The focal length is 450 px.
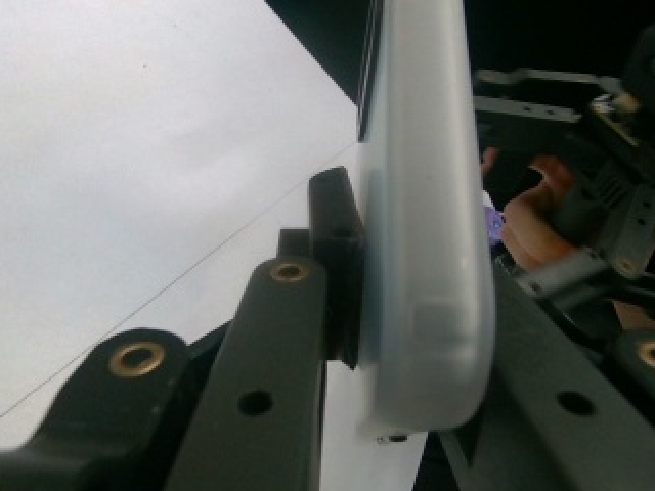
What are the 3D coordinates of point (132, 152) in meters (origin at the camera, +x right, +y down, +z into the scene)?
(-0.125, -0.060, 0.283)

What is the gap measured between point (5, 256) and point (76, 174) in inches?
2.52

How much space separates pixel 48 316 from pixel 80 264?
0.031m

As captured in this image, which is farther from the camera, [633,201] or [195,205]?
[195,205]

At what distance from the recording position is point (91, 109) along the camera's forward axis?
27.9 centimetres

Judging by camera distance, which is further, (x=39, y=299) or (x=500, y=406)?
(x=39, y=299)

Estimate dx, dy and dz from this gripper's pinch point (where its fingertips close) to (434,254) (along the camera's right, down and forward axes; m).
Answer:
(0.010, 0.006, -0.047)

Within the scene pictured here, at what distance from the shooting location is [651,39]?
0.175 m

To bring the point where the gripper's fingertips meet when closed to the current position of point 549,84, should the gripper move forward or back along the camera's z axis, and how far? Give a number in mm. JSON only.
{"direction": "forward", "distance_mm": 99}

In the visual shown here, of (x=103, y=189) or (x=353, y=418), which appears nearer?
(x=103, y=189)

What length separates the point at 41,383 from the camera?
0.189 metres

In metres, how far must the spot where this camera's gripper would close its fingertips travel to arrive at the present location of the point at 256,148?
0.275

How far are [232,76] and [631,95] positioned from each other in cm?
31.0

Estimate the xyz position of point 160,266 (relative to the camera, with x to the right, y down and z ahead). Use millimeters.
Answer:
(-96, 12, 254)

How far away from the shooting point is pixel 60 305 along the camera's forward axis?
0.209 metres

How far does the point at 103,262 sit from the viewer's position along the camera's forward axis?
9.19 inches

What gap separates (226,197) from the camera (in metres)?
0.316

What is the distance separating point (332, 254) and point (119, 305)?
18.0cm

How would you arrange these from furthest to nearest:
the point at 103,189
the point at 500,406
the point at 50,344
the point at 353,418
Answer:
the point at 353,418
the point at 103,189
the point at 50,344
the point at 500,406

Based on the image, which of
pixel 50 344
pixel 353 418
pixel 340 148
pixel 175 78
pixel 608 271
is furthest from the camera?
pixel 340 148

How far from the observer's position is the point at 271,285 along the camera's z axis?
0.075 meters

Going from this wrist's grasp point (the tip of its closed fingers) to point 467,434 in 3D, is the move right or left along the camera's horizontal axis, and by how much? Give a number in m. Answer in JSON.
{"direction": "right", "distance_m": 0.017}

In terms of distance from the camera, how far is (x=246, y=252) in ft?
0.988

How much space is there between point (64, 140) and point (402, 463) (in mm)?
292

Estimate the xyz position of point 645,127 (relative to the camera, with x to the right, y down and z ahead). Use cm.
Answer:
(13.5, -5.0, 18.8)

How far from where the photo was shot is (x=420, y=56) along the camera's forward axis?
0.250 ft

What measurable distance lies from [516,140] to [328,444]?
0.198m
